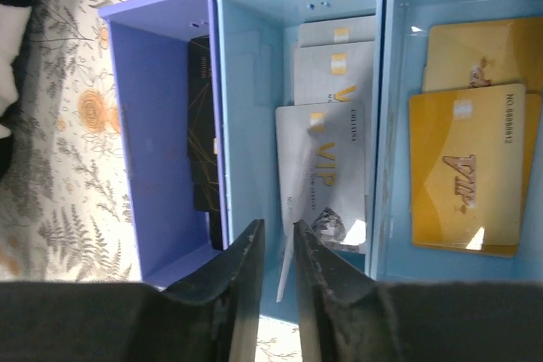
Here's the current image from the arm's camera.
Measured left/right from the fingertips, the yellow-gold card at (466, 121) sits 0.10 metres right.
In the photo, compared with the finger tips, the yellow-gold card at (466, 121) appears higher.
